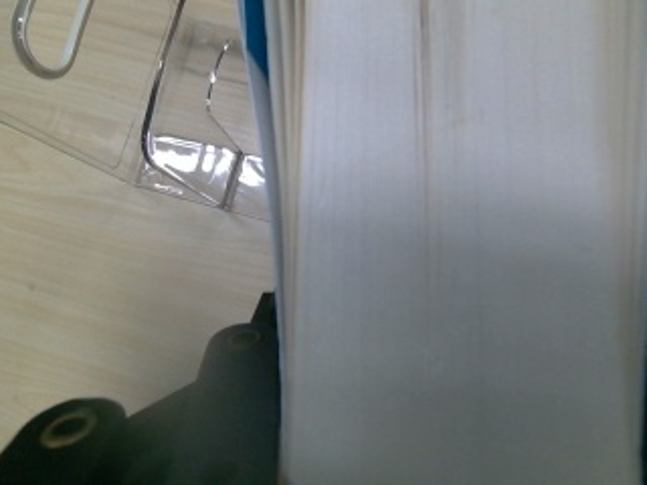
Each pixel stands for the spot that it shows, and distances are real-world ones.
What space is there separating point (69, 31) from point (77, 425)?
1.322 ft

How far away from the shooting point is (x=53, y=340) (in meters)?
0.344

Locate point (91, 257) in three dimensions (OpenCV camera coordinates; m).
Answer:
(-0.175, 0.012, 0.347)

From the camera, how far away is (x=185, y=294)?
333mm

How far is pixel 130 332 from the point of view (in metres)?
0.336

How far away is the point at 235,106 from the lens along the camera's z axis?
34.6 centimetres

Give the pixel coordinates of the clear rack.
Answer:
(120,112)

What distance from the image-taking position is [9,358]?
0.347 m

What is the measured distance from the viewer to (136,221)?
0.345m

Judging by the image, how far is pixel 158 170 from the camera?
13.70 inches

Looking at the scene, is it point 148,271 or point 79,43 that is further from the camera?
point 79,43

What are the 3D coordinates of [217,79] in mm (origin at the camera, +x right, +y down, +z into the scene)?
(-83, -128, 351)

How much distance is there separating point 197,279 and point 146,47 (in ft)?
0.632

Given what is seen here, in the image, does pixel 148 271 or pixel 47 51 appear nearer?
pixel 148 271

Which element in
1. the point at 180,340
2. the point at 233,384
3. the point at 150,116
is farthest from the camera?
the point at 150,116

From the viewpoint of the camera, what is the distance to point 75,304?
13.56 inches

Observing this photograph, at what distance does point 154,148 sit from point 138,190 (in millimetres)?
35

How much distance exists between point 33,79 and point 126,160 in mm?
109
